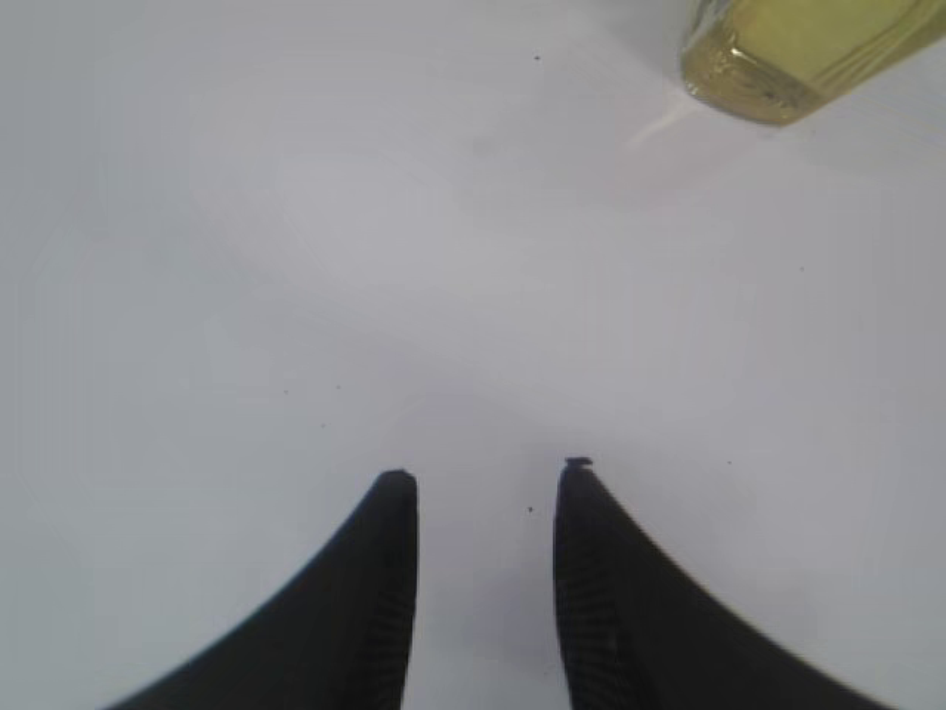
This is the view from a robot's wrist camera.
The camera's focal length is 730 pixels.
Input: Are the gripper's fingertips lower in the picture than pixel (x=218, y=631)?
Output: no
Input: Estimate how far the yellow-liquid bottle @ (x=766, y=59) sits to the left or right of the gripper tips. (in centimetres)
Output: right: 10.3 cm
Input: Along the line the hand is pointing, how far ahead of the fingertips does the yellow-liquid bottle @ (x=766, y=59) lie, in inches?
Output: 7.3 in
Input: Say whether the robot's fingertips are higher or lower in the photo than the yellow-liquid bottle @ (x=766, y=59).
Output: lower
